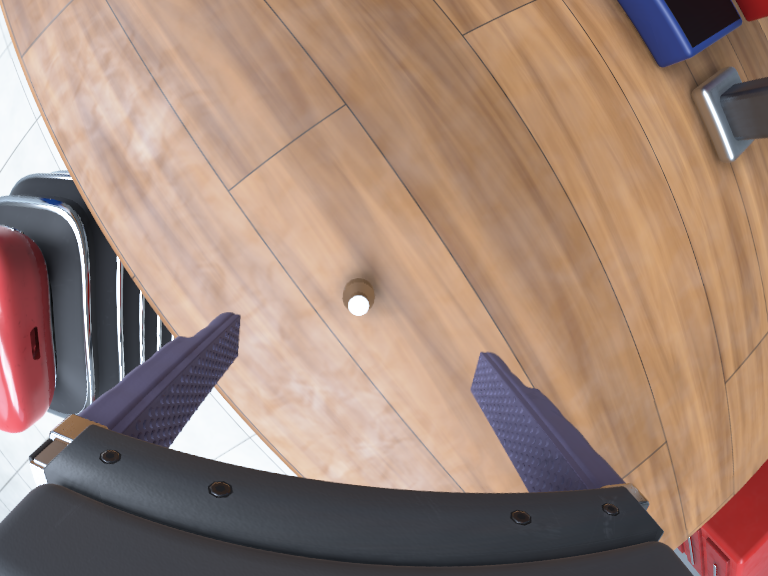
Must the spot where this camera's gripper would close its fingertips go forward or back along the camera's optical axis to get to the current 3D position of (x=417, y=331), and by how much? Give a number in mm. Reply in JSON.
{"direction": "forward", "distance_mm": 160}

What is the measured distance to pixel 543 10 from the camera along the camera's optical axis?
306 millimetres

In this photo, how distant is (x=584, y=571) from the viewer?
50 mm

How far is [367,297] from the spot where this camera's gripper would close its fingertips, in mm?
123

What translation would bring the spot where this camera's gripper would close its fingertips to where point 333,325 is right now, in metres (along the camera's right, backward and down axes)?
(-0.033, -0.154, -0.001)

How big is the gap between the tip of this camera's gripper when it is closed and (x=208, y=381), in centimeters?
8.1

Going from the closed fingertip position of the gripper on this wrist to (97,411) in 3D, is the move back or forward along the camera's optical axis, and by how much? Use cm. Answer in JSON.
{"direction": "back", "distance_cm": 12.0}

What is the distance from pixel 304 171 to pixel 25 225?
1.822 feet

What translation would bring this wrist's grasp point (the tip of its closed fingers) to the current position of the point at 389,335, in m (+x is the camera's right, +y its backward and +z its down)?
(0.018, -0.159, 0.008)

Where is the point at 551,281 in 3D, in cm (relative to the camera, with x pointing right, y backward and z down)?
(16.5, -36.4, -0.6)

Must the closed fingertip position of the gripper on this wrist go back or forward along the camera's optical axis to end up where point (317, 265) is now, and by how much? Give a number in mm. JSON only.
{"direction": "forward", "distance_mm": 142}

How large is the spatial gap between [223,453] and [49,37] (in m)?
1.407

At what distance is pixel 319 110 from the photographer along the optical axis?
0.318 meters

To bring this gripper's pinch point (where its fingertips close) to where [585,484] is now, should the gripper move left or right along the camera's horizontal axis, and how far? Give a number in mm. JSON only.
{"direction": "right", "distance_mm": 73}

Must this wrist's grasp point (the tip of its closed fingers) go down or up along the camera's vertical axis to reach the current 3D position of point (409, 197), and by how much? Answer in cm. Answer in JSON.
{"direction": "up", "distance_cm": 11.5}

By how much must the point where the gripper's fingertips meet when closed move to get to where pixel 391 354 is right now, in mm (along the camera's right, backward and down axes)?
(20, -163, 27)

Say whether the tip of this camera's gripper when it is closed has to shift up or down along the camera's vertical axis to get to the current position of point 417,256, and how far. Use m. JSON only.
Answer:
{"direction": "up", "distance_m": 0.064}

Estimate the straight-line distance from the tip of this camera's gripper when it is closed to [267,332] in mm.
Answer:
179

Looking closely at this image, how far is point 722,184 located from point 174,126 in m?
0.624

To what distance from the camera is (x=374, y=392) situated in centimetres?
37.5
